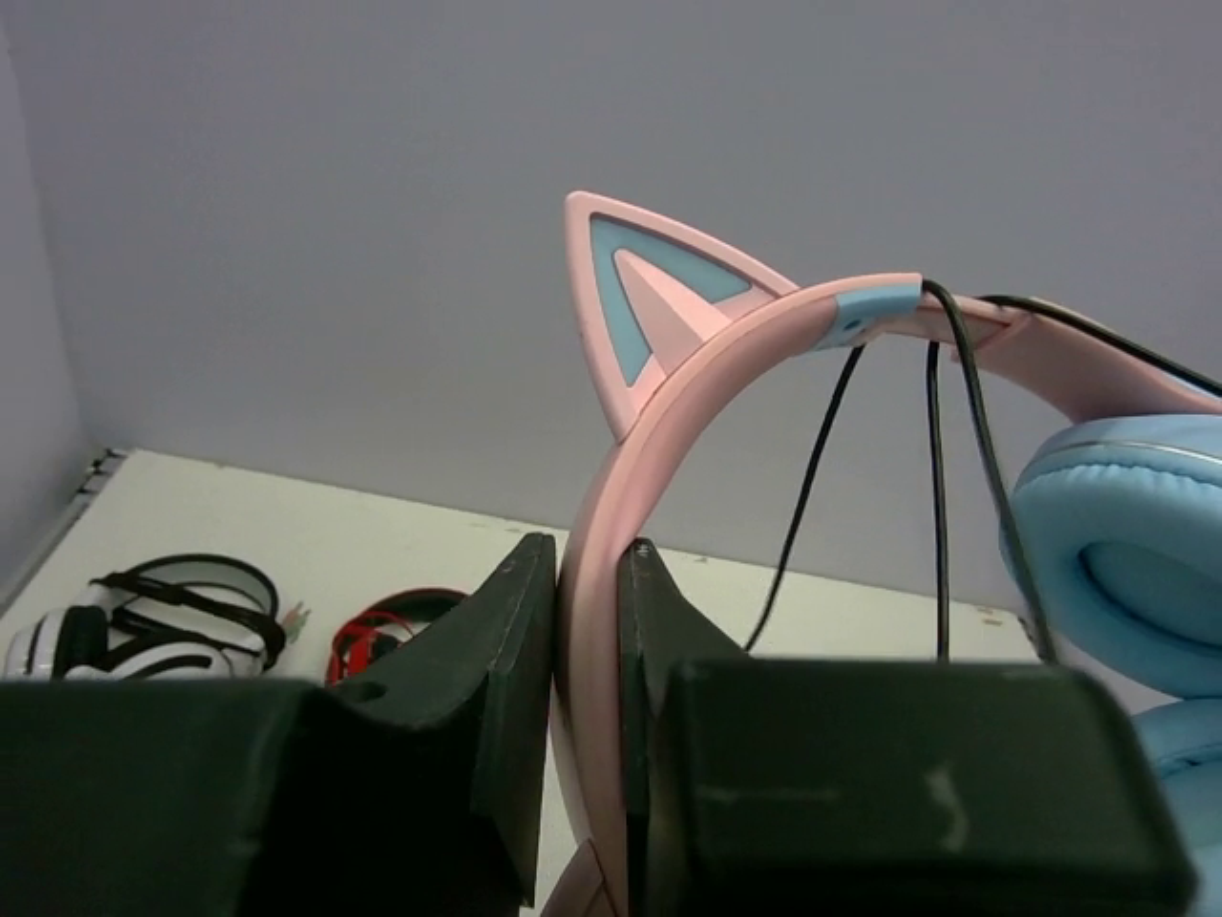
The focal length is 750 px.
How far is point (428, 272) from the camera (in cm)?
68.1
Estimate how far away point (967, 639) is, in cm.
92.2
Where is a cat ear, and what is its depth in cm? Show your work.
Location: (659, 285)
Edges: (567, 200), (695, 349)
Size in pixels = sqrt((695 - 567)**2 + (349 - 200)**2) = 196 px
Physical size ~ 4.0 cm
Distance from the camera = focal length * physical size / size in pixels = 750 * 4.0 / 196 = 15.3 cm
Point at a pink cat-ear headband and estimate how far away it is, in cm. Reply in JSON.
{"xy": [684, 319], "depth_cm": 14.7}
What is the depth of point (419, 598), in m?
0.703
